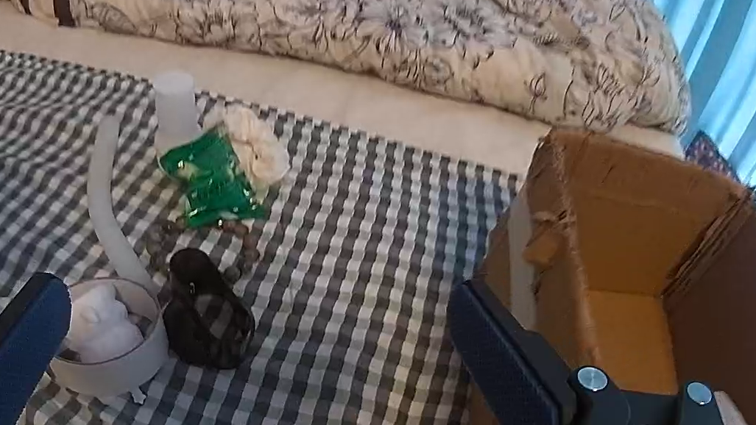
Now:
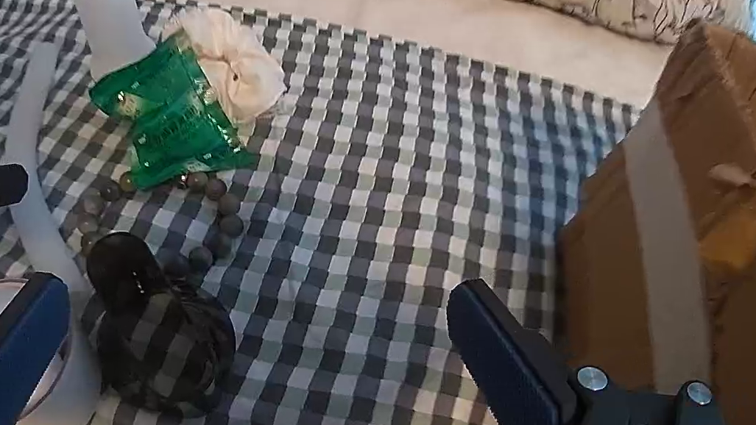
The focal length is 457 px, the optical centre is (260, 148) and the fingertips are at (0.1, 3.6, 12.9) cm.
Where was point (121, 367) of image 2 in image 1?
[180, 337]
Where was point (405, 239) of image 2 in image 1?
[365, 268]
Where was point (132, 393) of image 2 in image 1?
[187, 354]
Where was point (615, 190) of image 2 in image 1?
[501, 238]
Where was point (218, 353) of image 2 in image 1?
[243, 332]
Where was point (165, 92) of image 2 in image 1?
[211, 164]
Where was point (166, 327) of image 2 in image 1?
[208, 315]
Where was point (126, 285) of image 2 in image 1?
[184, 287]
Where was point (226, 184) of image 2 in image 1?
[248, 228]
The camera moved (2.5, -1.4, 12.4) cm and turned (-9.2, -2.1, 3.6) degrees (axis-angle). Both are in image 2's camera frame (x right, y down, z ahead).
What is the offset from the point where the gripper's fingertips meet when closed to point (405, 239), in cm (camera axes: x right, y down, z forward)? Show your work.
Match in image 1: (365, 268)
Lens distortion: small
Without the rotation = (365, 268) rotated by (9.2, 2.1, -3.6) degrees = (385, 186)
Parallax in y = 186 - 239 = -53 px
Pixels from centre = 186 - 148 = 38 px
Depth = (focal length * move down - pixels from centre * move ahead) / parallax = (457 * (-1.4) - 38 * 12.4) / (-53) = (-639.8 - 471.2) / (-53) = -1111 / (-53) = 21.0 cm
Right of the camera: about 7.0 cm
Down from the camera: about 4.4 cm
Offset = (right, down, depth) - fingertips = (7.0, 4.4, 21.0) - (0.1, 3.6, 12.9) = (6.9, 0.8, 8.1) cm
Is that point where the fingertips would close? no
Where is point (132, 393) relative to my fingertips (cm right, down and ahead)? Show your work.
Match in image 1: (187, 354)
Lens distortion: too large to triangulate
Estimated depth: about 16.3 cm
Right of the camera: about -5.3 cm
Down from the camera: about 10.1 cm
Offset = (right, down, depth) - fingertips = (-5.3, 10.1, 16.3) - (0.1, 3.6, 12.9) = (-5.4, 6.5, 3.4) cm
Is that point where the fingertips would close? no
